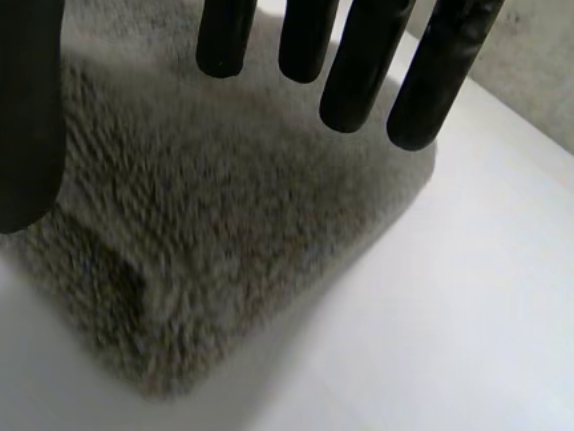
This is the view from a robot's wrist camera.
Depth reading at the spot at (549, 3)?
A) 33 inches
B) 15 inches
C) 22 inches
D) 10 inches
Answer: C
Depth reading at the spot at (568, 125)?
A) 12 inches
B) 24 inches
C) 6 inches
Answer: B
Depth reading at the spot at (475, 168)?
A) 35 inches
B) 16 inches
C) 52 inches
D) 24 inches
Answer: B
